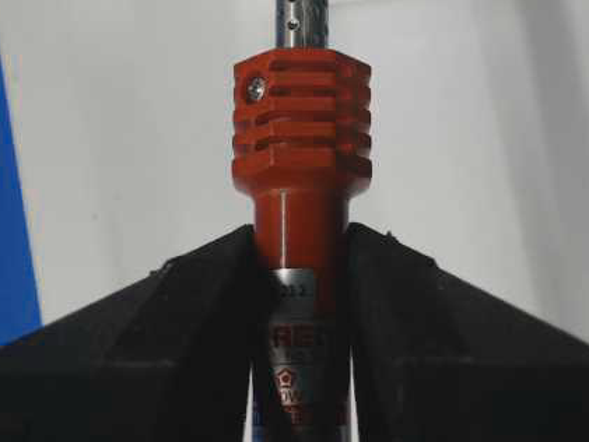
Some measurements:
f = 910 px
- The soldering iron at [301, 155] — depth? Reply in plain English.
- The soldering iron at [301, 155] sits 14.7 centimetres from the camera.
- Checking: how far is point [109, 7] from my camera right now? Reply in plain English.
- The range from the camera to point [109, 7] is 26.0 centimetres.
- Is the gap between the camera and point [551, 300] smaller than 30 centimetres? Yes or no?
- Yes
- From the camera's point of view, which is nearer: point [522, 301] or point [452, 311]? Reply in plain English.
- From the camera's viewpoint, the closer of point [522, 301] and point [452, 311] is point [452, 311].
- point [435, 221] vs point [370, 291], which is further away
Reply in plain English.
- Looking at point [435, 221] and point [370, 291], the one further back is point [435, 221].
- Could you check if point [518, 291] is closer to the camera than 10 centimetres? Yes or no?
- No
